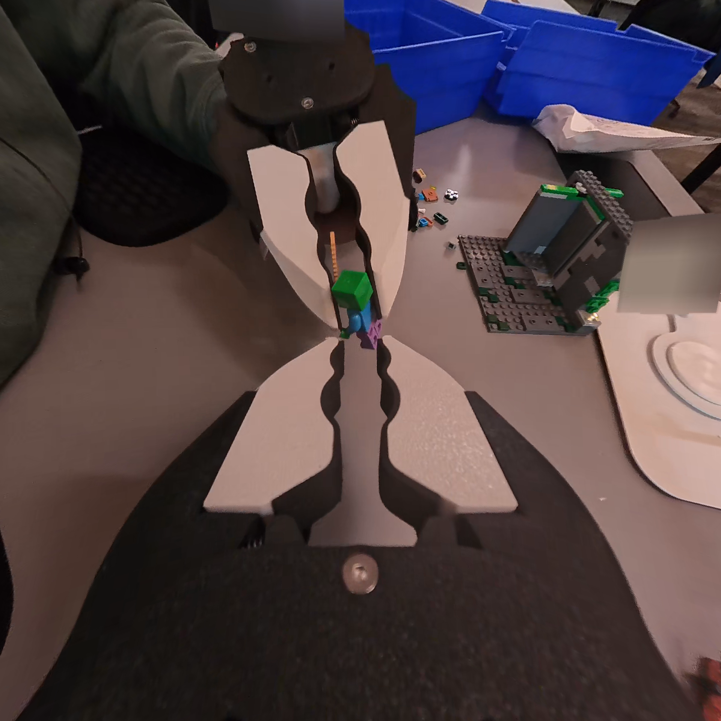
Depth to the point at column 528, row 301, please.

approximately 28.2 cm

Please report the distance between the lens and the point at column 276, row 186.

approximately 14.0 cm

Camera-to-point at column 310, row 127 range?

approximately 14.9 cm

What distance separates the point at column 160, row 483 from the camera?

approximately 6.8 cm

